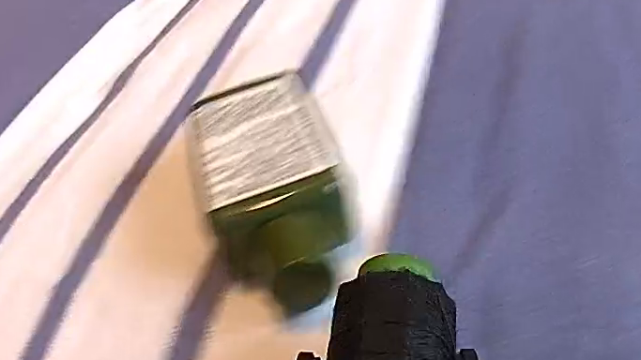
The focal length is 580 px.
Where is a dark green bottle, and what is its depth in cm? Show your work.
Pixel: (264, 144)
Opposite edges: (207, 216), (340, 180)
Span in pixels = √((340 − 207)² + (216 − 180)²) = 138 px
Actual span ≈ 3.7 cm
Distance from the camera = focal length × actual span / span in pixels = 580 × 3.7 / 138 = 15.6 cm
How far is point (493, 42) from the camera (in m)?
0.246
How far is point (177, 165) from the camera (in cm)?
21.1
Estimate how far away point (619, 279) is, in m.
0.158
